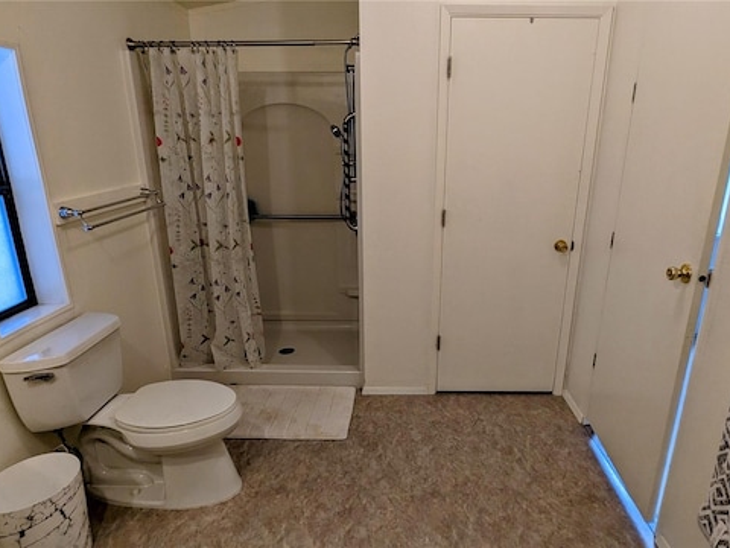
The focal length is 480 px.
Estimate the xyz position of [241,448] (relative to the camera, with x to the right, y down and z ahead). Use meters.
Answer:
(-0.59, 0.84, 2.33)

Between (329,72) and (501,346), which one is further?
(329,72)

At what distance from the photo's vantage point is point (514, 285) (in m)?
2.48

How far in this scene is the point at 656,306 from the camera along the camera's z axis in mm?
1655

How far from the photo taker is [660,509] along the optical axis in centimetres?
163

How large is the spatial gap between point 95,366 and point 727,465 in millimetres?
2073

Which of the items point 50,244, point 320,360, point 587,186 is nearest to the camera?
point 50,244

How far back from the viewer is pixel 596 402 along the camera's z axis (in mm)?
2184

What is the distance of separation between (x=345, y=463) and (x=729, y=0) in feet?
7.16

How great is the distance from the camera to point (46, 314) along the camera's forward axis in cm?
188

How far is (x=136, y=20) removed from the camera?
246 centimetres

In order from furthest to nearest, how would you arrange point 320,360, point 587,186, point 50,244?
point 320,360 → point 587,186 → point 50,244

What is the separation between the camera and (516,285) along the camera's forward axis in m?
2.48

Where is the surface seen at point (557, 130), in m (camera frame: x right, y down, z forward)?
(0.93, -0.69, 2.23)

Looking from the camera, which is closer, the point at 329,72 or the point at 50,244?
the point at 50,244

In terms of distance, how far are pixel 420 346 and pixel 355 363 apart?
21.4 inches

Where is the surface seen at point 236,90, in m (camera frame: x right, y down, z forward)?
(-0.67, -0.96, 2.53)

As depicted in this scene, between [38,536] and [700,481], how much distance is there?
6.70 ft

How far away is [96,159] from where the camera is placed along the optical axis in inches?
85.3

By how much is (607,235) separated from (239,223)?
1901mm

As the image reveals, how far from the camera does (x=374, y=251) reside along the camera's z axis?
250 cm

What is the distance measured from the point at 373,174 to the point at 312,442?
135 centimetres

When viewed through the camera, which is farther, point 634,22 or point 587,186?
point 587,186
